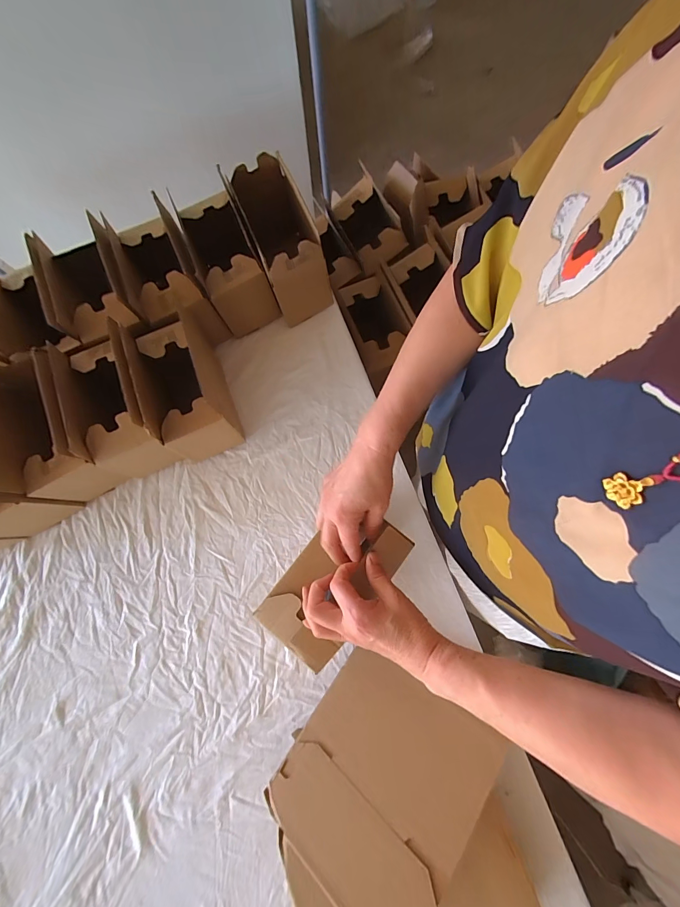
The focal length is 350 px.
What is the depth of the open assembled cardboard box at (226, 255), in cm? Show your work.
Endpoints: (203, 202), (254, 332)
Real size: about 26.2 cm
Apparent size = sqrt((254 - 203)^2 + (332 - 202)^2) = 140 px
Depth = focal length * real size / apparent size = 350 * 26.2 / 140 = 65.5 cm
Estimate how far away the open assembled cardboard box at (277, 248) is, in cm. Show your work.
Endpoints: (258, 155), (324, 310)
Real size: about 31.4 cm
Apparent size = sqrt((324 - 258)^2 + (310 - 155)^2) = 168 px
Depth = focal length * real size / apparent size = 350 * 31.4 / 168 = 65.4 cm
